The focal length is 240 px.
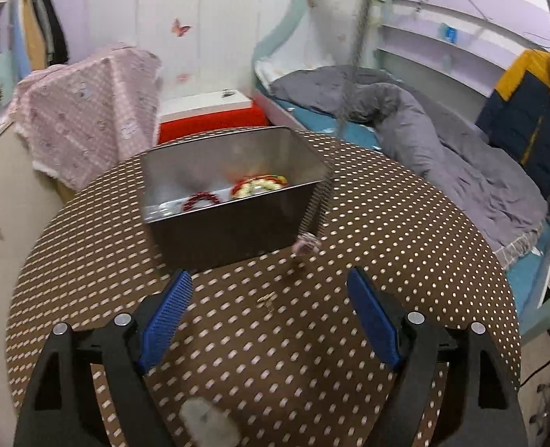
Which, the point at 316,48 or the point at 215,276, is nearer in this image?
the point at 215,276

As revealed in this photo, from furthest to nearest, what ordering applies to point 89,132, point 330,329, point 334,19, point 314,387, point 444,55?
point 334,19, point 444,55, point 89,132, point 330,329, point 314,387

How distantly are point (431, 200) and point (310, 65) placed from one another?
5.549 ft

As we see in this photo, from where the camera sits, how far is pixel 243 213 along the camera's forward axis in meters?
0.157

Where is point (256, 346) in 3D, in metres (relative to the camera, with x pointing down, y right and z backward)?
(0.085, -0.012, -0.149)

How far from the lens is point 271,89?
4.150ft

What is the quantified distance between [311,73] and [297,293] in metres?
1.486

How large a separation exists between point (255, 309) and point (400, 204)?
206mm

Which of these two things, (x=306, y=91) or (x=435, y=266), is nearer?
(x=435, y=266)

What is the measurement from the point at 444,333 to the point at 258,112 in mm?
1447

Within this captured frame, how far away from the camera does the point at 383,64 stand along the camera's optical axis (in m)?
1.640

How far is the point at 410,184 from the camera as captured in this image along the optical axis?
0.292 meters

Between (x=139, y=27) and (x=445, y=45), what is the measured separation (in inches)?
78.00

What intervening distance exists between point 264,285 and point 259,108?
4.525ft

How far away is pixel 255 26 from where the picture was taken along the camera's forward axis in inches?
46.55

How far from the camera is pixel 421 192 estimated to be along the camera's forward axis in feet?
0.922

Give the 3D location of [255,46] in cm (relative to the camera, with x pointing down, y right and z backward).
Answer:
(-117.6, -12.6, -129.1)

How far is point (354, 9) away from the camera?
1.233 m

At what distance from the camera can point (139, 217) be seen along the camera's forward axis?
21.9cm

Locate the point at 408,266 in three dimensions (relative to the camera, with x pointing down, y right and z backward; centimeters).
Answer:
(4.2, 12.5, -20.0)

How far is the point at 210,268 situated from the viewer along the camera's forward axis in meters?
0.186

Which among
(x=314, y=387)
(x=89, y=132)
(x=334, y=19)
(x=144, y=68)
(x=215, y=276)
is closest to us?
(x=314, y=387)
